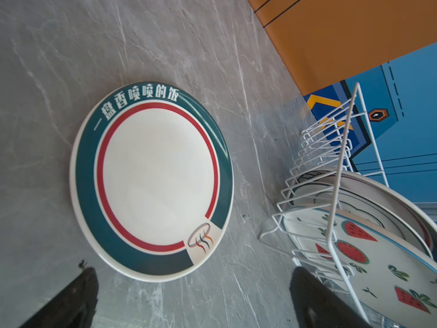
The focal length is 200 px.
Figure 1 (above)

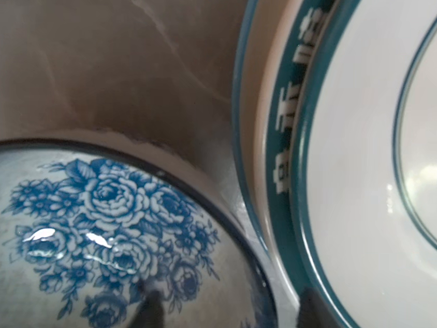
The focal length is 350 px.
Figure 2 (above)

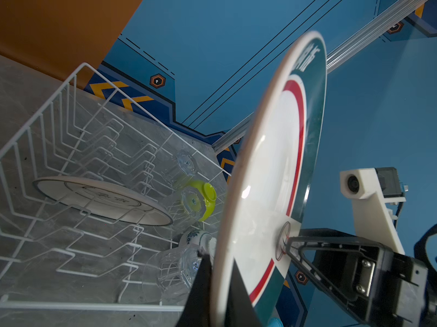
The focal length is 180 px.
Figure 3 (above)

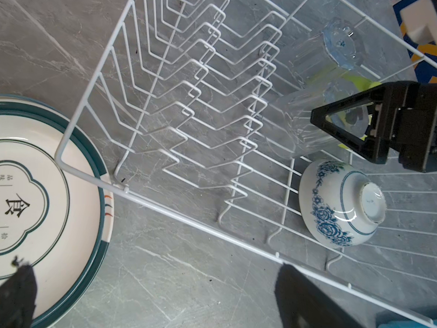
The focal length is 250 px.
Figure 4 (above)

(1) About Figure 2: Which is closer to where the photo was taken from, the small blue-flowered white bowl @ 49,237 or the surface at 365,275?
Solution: the surface at 365,275
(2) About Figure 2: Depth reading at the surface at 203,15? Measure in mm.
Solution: roughly 121 millimeters
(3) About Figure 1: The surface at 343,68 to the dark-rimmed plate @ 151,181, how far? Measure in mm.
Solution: roughly 509 millimeters
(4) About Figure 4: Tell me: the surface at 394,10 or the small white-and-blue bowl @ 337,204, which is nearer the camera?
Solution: the small white-and-blue bowl @ 337,204
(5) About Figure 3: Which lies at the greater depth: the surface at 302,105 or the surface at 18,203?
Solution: the surface at 18,203
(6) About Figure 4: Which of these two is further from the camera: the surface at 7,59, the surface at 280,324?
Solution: the surface at 280,324
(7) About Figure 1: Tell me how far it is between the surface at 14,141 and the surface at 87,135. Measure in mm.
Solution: roughly 47 millimeters
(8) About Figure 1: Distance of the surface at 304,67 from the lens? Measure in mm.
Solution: roughly 511 millimeters
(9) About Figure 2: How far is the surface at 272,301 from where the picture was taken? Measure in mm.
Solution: roughly 104 millimeters
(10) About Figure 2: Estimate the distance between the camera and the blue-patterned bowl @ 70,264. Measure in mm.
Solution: roughly 158 millimeters
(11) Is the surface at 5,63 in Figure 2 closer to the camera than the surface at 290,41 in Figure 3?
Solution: yes
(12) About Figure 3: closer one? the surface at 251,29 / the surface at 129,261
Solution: the surface at 129,261
